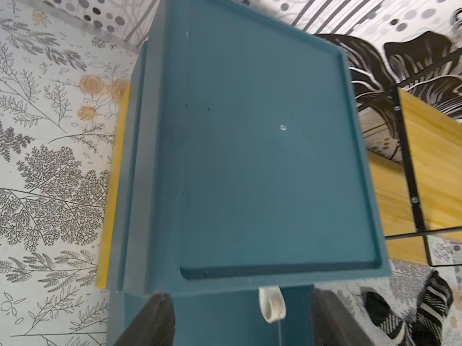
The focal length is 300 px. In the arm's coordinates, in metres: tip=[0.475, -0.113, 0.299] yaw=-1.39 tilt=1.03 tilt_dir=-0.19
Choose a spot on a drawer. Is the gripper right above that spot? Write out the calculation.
Drawer: pixel (267, 146)
Spot straight below the gripper: (100, 295)
Gap right in the image ≈ 0.066 m
Gap up in the image ≈ 0.094 m
Image right, in the arm's axes = (cos(yaw), sin(yaw)) = (cos(-1.39), sin(-1.39)) = (0.180, -0.984)
Image up, in the arm's axes = (-sin(yaw), cos(yaw)) = (0.984, 0.180)
Move = gap right × image right + gap up × image up = 0.066 × (0.180, -0.984) + 0.094 × (0.984, 0.180) = (0.104, -0.048) m
Target = tip + move = (0.475, -0.113) + (0.104, -0.048) = (0.579, -0.161) m
Length of the move = √(0.104² + (-0.048)²) = 0.115 m
Lined up (within 0.02 m)? 0.115 ≥ 0.02, so no
